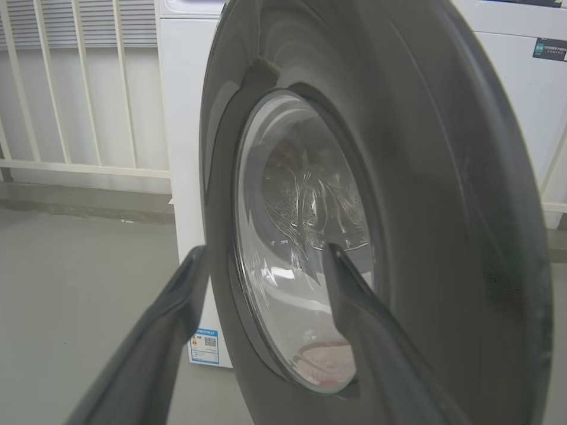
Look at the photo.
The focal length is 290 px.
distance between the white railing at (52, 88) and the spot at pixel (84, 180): 44.6 centimeters
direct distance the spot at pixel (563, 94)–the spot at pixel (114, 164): 148.0 centimeters
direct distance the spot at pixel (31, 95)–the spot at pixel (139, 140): 52.6 centimeters
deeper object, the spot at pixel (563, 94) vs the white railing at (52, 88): the white railing at (52, 88)
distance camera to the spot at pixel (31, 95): 116.0 centimeters
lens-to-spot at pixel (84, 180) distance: 138.1 centimeters
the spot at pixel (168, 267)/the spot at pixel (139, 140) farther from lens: the spot at pixel (139, 140)
